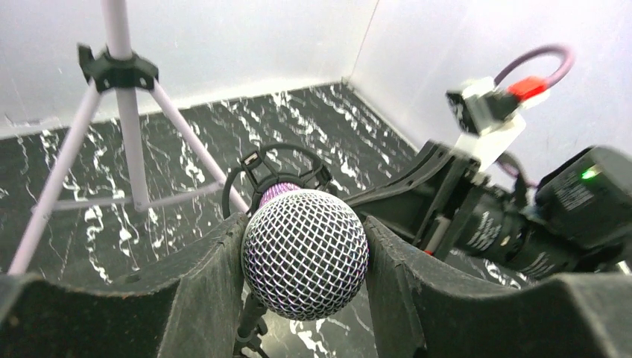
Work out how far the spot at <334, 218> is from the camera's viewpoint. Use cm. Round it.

About 12cm.

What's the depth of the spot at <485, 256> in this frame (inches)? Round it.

Its depth is about 10in.

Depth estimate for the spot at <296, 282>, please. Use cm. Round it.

11cm or so.

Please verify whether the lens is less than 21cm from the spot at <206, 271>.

Yes

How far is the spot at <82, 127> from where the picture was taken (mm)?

It's about 309mm away.

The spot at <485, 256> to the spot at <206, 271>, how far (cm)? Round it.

That's roughly 25cm.

